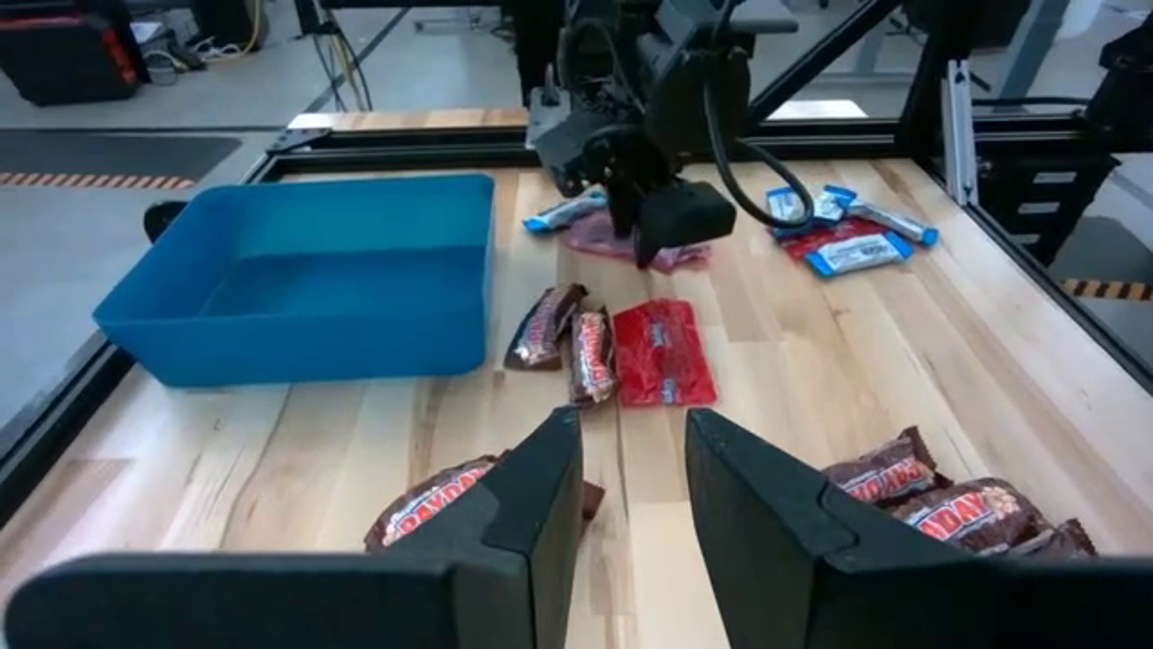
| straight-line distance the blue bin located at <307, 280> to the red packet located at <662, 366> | 31.9 centimetres. |
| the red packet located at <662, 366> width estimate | 6.5 centimetres. |
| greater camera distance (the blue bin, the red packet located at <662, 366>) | The blue bin. |
